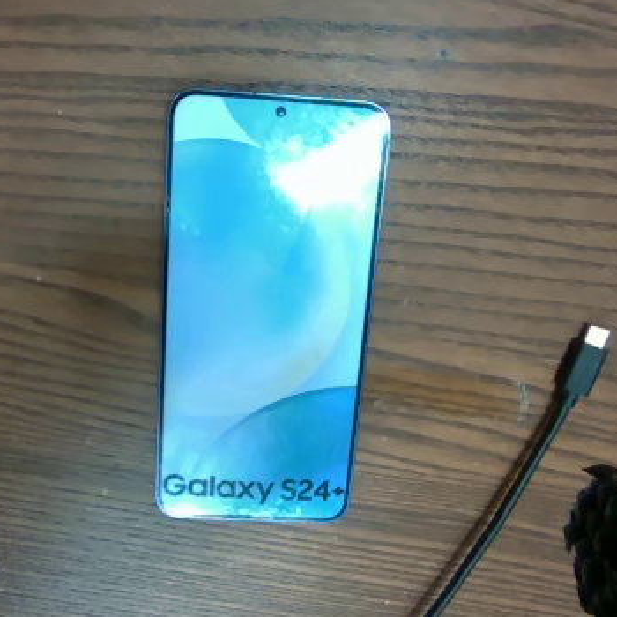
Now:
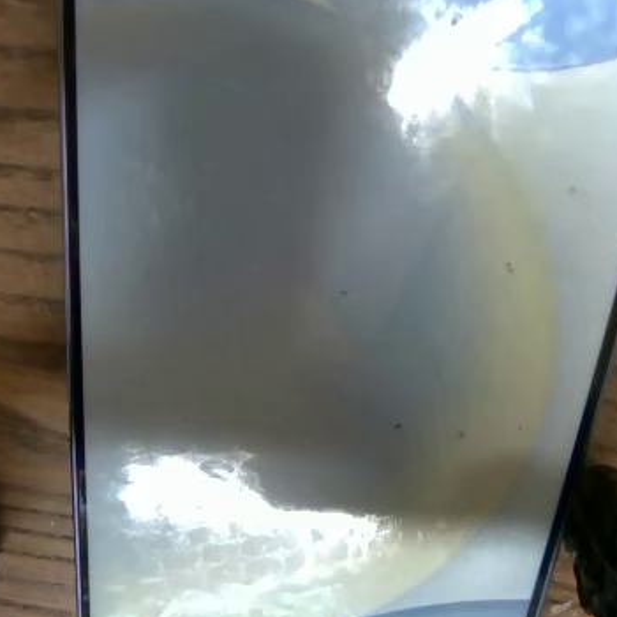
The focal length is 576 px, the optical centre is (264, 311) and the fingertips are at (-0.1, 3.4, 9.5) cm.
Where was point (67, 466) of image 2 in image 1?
[153, 334]
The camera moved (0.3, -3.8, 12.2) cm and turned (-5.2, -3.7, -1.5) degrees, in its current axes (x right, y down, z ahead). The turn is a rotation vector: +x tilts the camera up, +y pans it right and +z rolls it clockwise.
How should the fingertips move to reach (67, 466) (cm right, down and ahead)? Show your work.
Match in image 1: (153, 334)
Lens distortion: small
Corrected for the turn = (153, 334) rotated by (5.2, 3.7, 1.5) degrees = (191, 279)
Shift in y = 279 - 466 = -187 px
Pixels from centre = 279 - 311 = -32 px
Depth = (focal length * move down - pixels from centre * move ahead) / shift = (576 * (-3.8) - (-32) * 12.2) / (-187) = (-2188.8 - (-390.4)) / (-187) = -1798.4 / (-187) = 9.6 cm
Right of the camera = (x - centre x) * depth / focal length = (67 - 264) * 9.6 / 576 = -3.3 cm
Down from the camera = (y - centre y) * depth / focal length = (466 - 311) * 9.6 / 576 = 2.6 cm
From the fingertips = (right, down, depth) - fingertips = (-3.3, 2.6, 9.6) - (-0.1, 3.4, 9.5) = (-3.2, -0.8, 0.1) cm
Between the fingers? maybe
